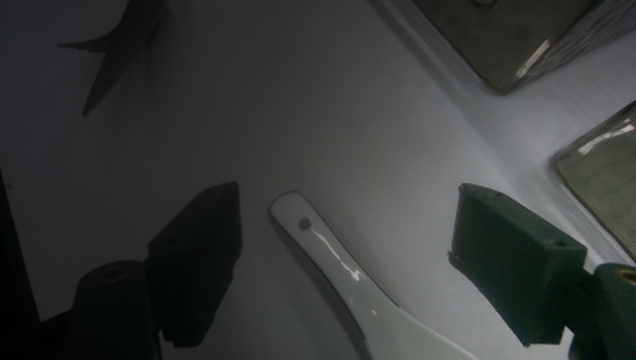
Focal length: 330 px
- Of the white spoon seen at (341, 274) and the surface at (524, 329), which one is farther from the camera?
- The white spoon seen at (341, 274).
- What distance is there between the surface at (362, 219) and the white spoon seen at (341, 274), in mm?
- 30 mm.
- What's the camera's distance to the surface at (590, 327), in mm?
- 62 mm.
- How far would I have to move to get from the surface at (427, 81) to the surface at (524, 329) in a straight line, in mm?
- 148 mm.
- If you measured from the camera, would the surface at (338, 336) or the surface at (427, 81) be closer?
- The surface at (338, 336).
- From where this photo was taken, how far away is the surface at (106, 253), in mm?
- 144 mm.
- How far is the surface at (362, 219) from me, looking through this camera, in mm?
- 156 mm.
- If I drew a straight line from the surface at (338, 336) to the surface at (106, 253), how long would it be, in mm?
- 108 mm.
